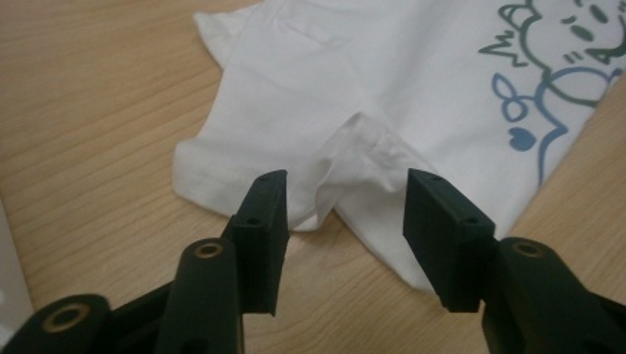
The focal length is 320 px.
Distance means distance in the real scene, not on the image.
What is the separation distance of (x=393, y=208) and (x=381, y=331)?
0.051 m

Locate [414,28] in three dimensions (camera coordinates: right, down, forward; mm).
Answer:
(68, -100, 215)

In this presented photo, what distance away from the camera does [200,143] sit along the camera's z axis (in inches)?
6.50

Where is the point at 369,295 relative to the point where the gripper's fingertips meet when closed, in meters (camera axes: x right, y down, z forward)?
(0.015, 0.044, 0.024)

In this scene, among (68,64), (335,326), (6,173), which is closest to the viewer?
(335,326)

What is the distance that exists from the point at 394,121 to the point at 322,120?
0.041 m

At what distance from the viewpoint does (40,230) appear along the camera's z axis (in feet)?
0.466

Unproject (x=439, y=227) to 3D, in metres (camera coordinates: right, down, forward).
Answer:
(0.031, 0.013, 0.080)

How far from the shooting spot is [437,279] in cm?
8.1

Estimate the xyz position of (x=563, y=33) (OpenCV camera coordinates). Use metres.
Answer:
(0.174, -0.101, 0.222)

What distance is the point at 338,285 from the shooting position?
0.455 ft

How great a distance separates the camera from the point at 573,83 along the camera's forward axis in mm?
200

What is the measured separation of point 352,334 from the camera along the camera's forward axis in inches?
5.13

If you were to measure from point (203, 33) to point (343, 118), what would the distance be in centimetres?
10.9

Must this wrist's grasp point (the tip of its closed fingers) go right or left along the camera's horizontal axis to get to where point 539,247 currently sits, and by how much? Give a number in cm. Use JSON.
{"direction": "right", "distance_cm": 3.9}

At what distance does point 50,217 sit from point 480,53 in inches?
10.13

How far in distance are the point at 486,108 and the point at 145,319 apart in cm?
19.6

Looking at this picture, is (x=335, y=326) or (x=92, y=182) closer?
(x=335, y=326)

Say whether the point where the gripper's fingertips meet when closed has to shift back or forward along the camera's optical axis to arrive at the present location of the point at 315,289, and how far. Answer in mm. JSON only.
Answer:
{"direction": "forward", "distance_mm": 24}

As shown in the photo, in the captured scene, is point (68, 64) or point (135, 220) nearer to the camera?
point (135, 220)

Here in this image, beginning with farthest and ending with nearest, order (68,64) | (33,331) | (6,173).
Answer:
(68,64)
(6,173)
(33,331)

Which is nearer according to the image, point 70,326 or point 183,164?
point 70,326

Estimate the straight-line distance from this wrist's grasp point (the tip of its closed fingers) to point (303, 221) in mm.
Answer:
36

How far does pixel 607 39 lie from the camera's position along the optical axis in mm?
221

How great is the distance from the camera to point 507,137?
17.9cm

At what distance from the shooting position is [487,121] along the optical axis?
0.183 m

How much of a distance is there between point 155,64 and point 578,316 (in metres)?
0.214
